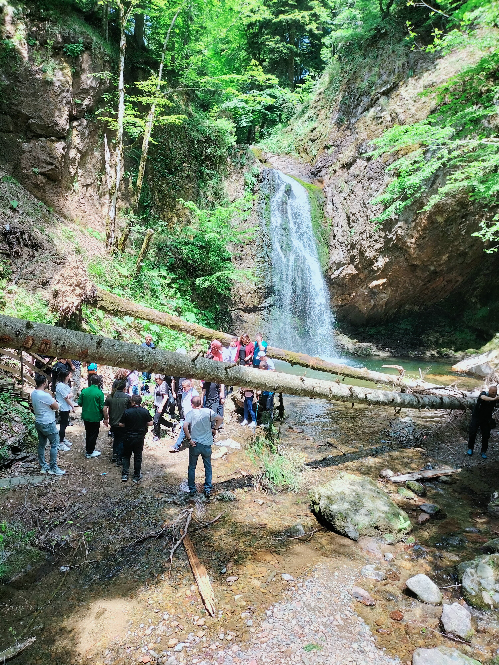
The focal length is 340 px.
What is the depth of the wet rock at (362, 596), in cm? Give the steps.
Opposite edges: (352, 589), (375, 604)
Actual size ~ 27.1 cm
Size in the image = sqrt((375 - 352)**2 + (604 - 589)**2) = 27 px
Distance = focal length * actual size / size in the image = 340 * 27.1 / 27 = 341.3 cm
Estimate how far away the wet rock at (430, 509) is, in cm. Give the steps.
Opposite edges: (418, 507), (439, 510)
Actual size ~ 31.0 cm
Size in the image = sqrt((439 - 418)**2 + (510 - 507)**2) = 21 px
Distance = focal length * actual size / size in the image = 340 * 31.0 / 21 = 501.9 cm
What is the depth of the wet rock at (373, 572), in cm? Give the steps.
Opposite edges: (360, 570), (386, 577)
Actual size ~ 29.1 cm
Size in the image = sqrt((386 - 360)**2 + (577 - 570)**2) = 27 px
Distance = focal length * actual size / size in the image = 340 * 29.1 / 27 = 366.4 cm
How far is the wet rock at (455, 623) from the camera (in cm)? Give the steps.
Opposite edges: (457, 602), (457, 635)
Actual size ~ 28.6 cm
Size in the image = 635 - 602 = 33 px
Distance = focal length * actual size / size in the image = 340 * 28.6 / 33 = 294.7 cm
